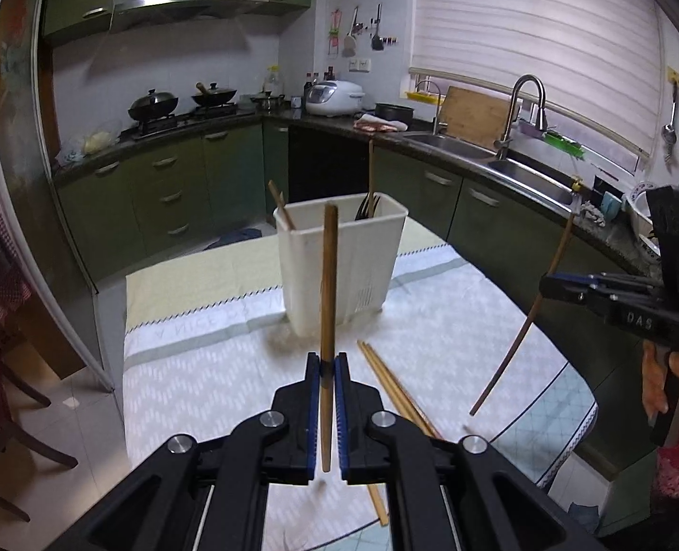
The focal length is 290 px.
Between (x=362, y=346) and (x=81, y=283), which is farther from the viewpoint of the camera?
(x=81, y=283)

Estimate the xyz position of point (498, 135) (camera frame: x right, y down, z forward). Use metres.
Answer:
(0.767, -0.683, 1.148)

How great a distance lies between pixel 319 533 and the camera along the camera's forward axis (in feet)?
0.620

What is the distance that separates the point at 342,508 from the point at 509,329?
362mm

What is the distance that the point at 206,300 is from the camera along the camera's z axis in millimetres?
417

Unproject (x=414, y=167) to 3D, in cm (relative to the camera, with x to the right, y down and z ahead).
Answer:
(28.2, -40.5, 102.3)

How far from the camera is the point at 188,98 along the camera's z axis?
5.283ft

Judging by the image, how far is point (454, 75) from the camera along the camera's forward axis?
123.3 centimetres

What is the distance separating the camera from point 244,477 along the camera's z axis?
0.054m

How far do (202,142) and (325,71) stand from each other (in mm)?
1037

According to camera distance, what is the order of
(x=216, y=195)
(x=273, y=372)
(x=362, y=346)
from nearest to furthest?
1. (x=273, y=372)
2. (x=362, y=346)
3. (x=216, y=195)

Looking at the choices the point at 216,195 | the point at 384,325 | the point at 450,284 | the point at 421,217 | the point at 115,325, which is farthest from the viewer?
the point at 216,195

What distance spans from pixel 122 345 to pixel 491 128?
6.880 feet

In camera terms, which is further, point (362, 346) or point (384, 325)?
point (384, 325)

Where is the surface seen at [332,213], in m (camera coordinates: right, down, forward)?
(-0.003, -0.027, 0.125)

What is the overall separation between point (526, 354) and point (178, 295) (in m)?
0.554

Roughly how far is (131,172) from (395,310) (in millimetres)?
1545

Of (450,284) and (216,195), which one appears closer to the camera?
(450,284)

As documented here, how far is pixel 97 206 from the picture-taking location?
114.8 cm

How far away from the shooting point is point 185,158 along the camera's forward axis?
1.405m

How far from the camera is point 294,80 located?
1879 mm

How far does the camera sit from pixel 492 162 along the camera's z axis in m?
0.993

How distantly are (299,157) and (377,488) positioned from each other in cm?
155.2
